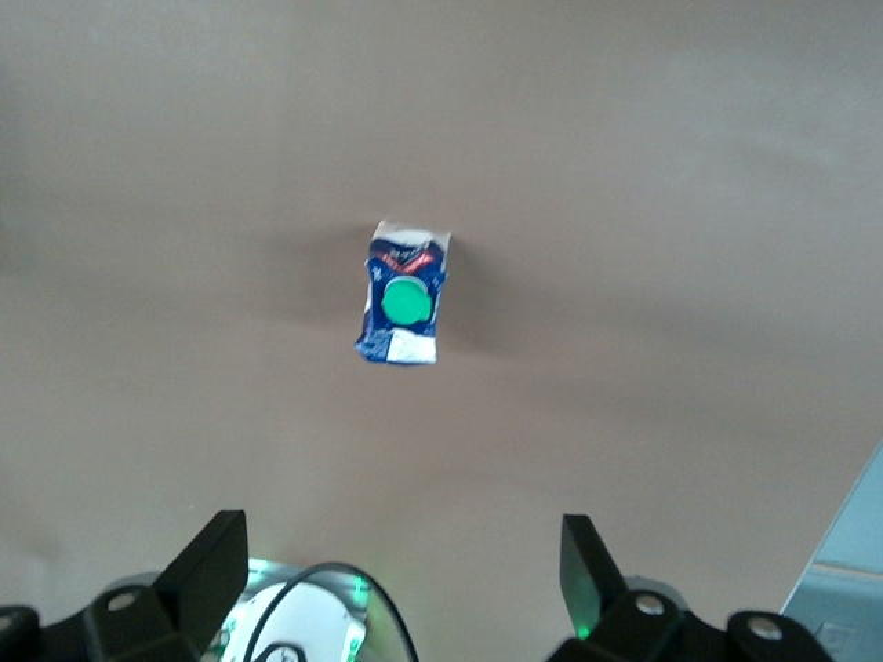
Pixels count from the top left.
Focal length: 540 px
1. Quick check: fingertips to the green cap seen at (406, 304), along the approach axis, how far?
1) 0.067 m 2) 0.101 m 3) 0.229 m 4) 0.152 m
3) 0.229 m
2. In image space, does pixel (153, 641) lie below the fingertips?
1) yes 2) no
1) yes
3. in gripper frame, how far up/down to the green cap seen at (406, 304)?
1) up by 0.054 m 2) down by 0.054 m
1) up by 0.054 m
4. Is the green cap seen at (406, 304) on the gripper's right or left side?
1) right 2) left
2) left
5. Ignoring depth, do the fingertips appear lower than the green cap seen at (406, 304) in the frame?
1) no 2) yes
2) yes
